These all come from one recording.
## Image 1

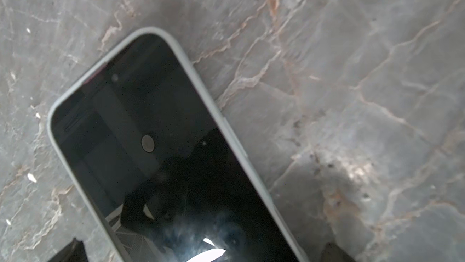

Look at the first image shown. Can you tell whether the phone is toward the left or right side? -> Left
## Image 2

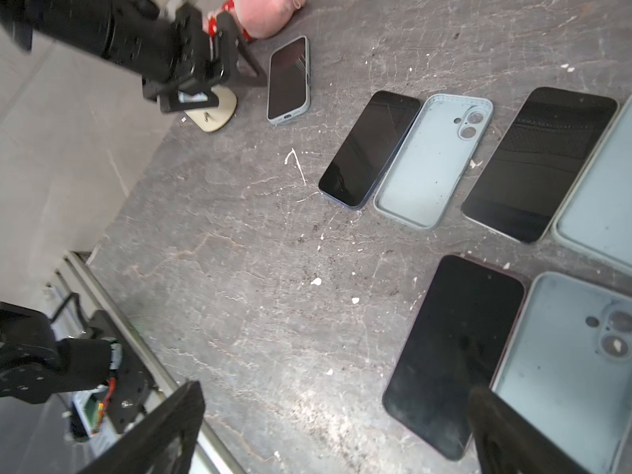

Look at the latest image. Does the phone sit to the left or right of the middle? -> Right
